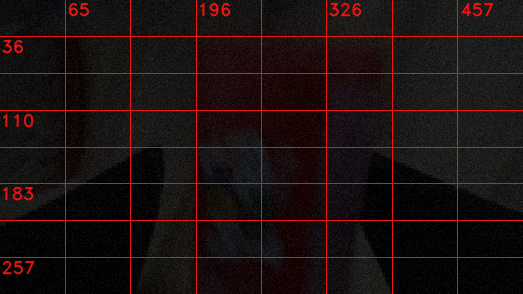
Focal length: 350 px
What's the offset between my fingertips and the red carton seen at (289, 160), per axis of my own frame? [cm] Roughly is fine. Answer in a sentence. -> The move is 0 centimeters to the right, 2 centimeters up and 3 centimeters back.
